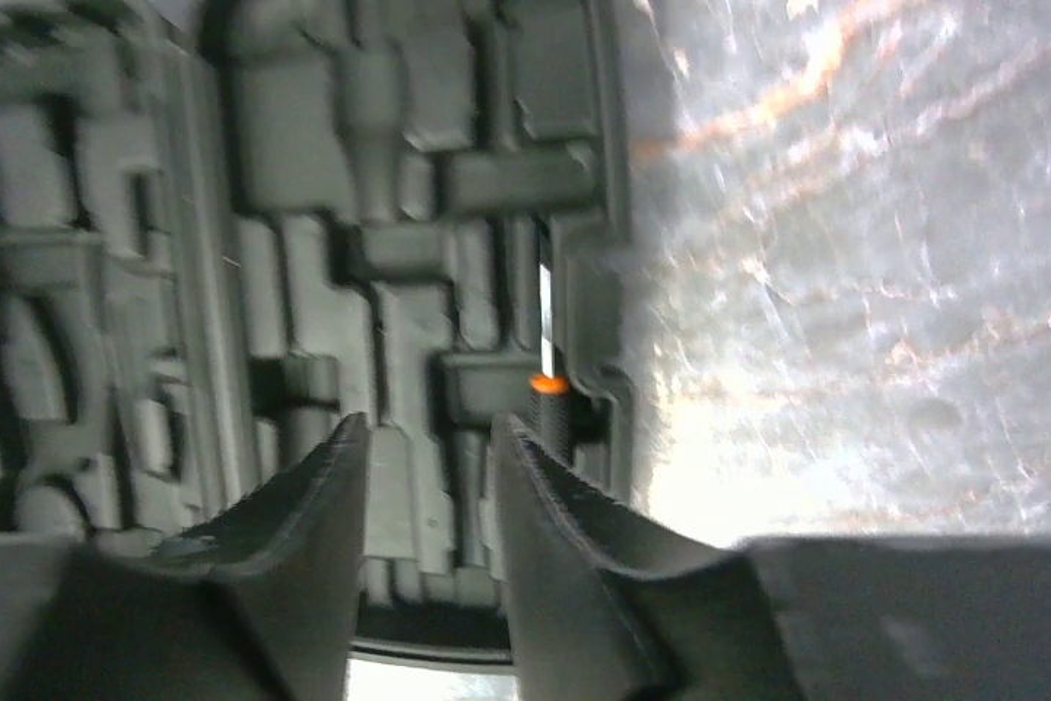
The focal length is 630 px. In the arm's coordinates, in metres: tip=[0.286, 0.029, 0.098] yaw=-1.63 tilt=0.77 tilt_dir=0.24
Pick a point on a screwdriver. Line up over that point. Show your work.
Screwdriver: pixel (549, 397)
Going straight down, the gripper lands at: (492, 371)
Error right in the image ≈ 0.020 m
Error up in the image ≈ -0.007 m
Image right, in the arm's axes = (cos(yaw), sin(yaw)) = (cos(-1.63), sin(-1.63)) = (-0.059, -0.998)
Image up, in the arm's axes = (-sin(yaw), cos(yaw)) = (0.998, -0.059)
Move = error right · image right + error up · image up = 0.020 · (-0.059, -0.998) + (-0.007) · (0.998, -0.059) = (-0.008, -0.020) m
Goal = tip + move = (0.286, 0.029) + (-0.008, -0.020) = (0.278, 0.009) m
Distance to move = √((-0.008)² + (-0.020)²) = 0.022 m
Lined up before moving (within 0.02 m)? 0.022 ≥ 0.02, so no
